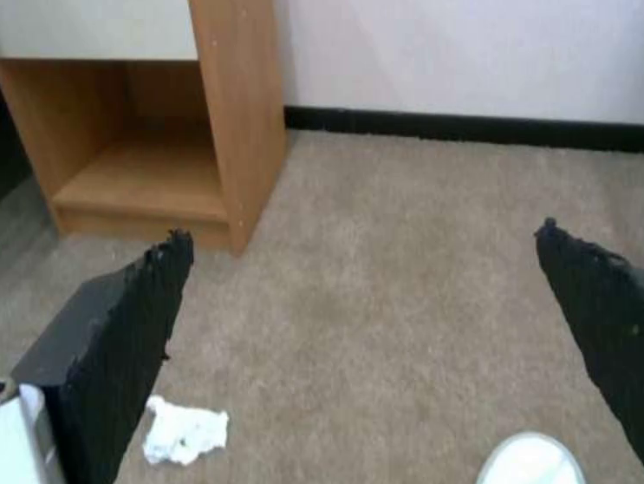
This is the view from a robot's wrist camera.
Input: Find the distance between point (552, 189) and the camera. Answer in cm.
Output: about 83.2 cm
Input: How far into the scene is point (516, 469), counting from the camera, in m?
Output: about 0.451 m
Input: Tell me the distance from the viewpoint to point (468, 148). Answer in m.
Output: about 0.955 m
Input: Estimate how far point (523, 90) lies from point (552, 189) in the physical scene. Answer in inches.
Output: about 7.1 in
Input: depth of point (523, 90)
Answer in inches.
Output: about 35.4 in
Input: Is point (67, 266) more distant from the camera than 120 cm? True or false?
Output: false
